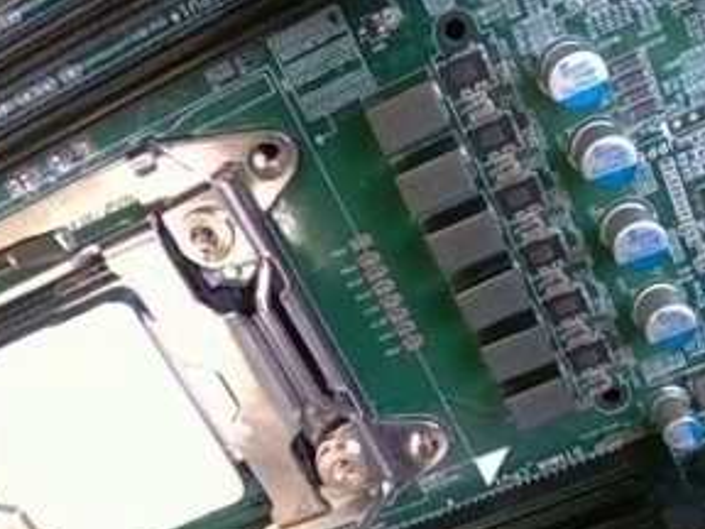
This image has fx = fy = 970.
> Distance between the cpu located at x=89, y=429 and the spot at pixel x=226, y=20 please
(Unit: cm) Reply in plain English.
The vector from the cpu located at x=89, y=429 to the spot at pixel x=226, y=20 has a length of 6.9 cm.
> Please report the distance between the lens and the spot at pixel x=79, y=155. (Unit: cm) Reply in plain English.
The spot at pixel x=79, y=155 is at a depth of 14.4 cm.
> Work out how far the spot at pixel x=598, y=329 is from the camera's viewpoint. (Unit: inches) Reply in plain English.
From the viewpoint of this photo, the spot at pixel x=598, y=329 is 6.1 in away.
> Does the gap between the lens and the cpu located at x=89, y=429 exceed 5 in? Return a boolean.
true
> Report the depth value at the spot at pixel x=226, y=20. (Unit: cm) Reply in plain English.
The spot at pixel x=226, y=20 lies at roughly 13.6 cm from the camera.
